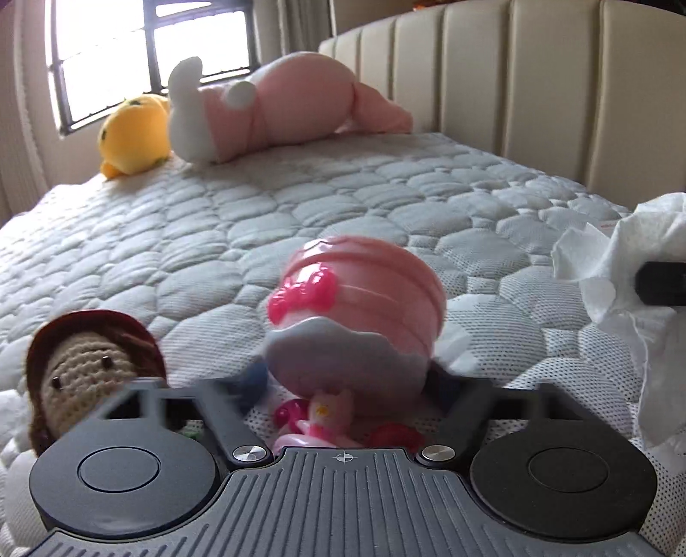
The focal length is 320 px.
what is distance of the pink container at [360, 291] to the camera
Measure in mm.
Depth: 102 mm.
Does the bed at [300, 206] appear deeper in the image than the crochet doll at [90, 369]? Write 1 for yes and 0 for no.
1
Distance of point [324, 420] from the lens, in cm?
Maybe 9.7 cm.
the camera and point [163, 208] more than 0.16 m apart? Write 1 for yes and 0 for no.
1
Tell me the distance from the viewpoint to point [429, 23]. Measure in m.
It's about 0.539 m away.
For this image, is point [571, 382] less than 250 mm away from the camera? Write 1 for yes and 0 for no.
1
